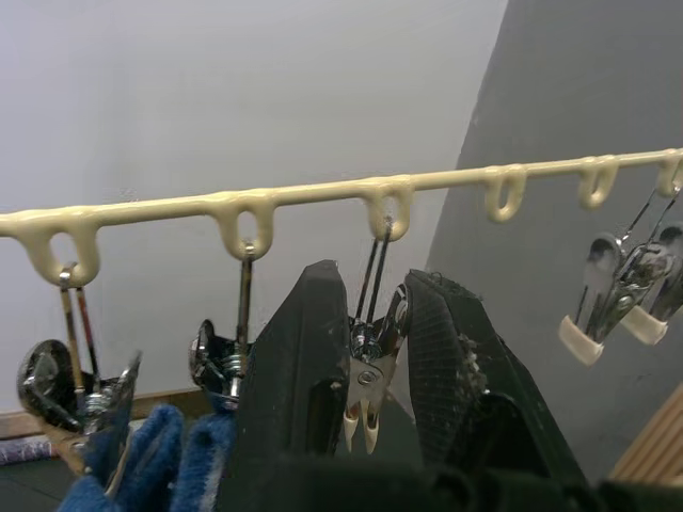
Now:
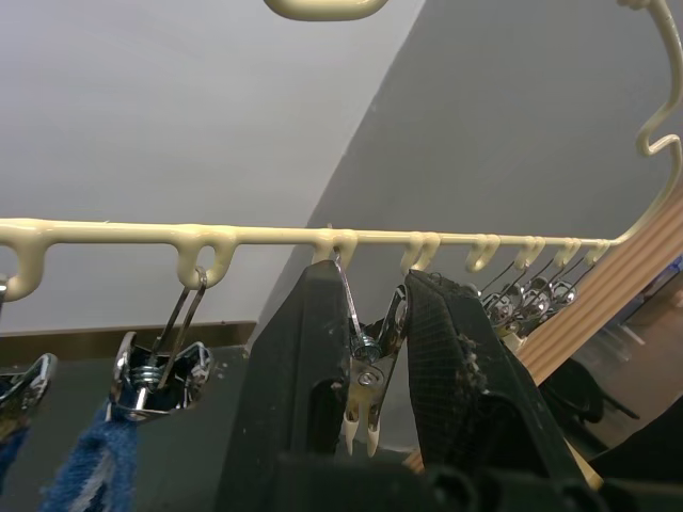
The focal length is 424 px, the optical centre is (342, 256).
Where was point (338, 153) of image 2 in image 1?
[454, 160]
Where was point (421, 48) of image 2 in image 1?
[523, 29]
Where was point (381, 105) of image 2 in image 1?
[490, 100]
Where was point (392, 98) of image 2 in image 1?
[501, 90]
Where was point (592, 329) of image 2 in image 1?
out of view
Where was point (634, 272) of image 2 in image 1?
out of view
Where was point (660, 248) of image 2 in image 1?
out of view
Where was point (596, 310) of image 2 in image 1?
out of view
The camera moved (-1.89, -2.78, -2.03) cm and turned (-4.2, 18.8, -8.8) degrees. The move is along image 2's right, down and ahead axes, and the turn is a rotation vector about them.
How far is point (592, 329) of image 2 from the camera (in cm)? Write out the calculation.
Match in image 1: out of view, so can't triangulate
Estimated depth: about 43.0 cm
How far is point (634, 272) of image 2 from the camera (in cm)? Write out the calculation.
Match in image 1: out of view, so can't triangulate
Estimated depth: about 37.9 cm
